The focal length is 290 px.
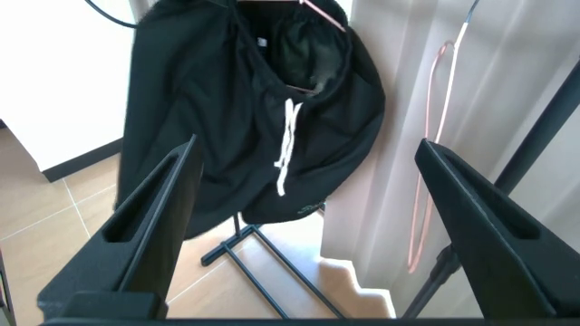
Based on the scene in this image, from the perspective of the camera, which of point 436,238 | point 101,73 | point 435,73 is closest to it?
point 435,73

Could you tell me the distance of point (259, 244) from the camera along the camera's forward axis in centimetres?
141.5

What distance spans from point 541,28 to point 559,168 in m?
0.250

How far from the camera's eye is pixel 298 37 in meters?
0.489

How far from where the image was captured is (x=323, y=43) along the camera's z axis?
502 millimetres

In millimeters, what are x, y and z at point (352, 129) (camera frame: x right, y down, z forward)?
(125, -66, 582)

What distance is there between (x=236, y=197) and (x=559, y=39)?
595mm

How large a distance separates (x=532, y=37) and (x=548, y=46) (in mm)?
29

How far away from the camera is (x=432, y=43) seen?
55.7 centimetres

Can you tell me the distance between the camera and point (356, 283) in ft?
4.136

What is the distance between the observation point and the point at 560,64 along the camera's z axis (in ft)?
1.430

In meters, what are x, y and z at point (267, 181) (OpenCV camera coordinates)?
(-0.043, 0.037, 0.586)

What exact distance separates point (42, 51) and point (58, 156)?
573mm

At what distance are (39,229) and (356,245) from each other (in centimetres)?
152.7

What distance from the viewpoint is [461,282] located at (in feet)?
2.723

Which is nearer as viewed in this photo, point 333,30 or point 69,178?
point 333,30

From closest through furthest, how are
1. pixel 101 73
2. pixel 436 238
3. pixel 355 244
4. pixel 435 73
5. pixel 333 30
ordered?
pixel 333 30
pixel 435 73
pixel 436 238
pixel 355 244
pixel 101 73

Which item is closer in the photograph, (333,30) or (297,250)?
(333,30)

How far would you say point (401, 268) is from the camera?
1.066 meters

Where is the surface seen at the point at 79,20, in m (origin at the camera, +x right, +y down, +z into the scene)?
(-1.053, -0.715, 1.439)

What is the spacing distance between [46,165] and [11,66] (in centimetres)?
54.0

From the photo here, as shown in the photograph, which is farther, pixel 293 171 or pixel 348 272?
pixel 348 272

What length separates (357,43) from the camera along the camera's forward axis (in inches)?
20.56
